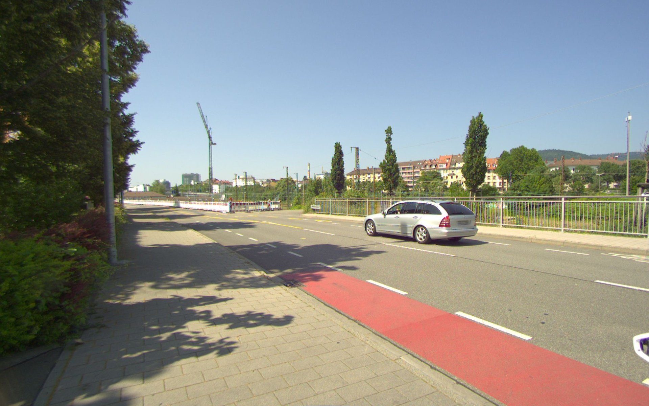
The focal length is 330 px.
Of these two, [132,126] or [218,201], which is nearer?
[132,126]

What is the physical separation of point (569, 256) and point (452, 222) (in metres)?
2.95

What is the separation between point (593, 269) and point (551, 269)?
83 cm

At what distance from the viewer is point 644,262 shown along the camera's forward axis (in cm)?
673

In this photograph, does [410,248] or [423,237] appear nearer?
[410,248]

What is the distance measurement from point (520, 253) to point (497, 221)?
24.9 feet

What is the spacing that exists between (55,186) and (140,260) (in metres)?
7.17

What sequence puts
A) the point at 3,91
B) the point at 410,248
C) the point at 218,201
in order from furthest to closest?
the point at 218,201, the point at 410,248, the point at 3,91

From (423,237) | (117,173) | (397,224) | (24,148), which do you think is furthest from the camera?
(117,173)

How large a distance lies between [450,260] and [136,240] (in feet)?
29.3

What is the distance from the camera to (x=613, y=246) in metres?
8.96

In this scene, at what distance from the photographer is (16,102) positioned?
588 cm

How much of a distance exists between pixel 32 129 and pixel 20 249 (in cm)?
563

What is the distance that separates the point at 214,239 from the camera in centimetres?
1052

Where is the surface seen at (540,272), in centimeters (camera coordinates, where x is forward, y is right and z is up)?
(601, 386, -116)

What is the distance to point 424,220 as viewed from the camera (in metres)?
10.6

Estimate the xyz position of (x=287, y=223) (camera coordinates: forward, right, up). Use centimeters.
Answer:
(1683, -200, -87)

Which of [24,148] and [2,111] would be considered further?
[24,148]

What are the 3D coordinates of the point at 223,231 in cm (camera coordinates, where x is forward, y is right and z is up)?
(1380, -427, -106)

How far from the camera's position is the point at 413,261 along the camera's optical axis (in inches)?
285

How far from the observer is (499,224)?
537 inches

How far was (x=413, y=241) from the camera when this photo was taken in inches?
394

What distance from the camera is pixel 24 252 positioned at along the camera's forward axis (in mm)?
3164
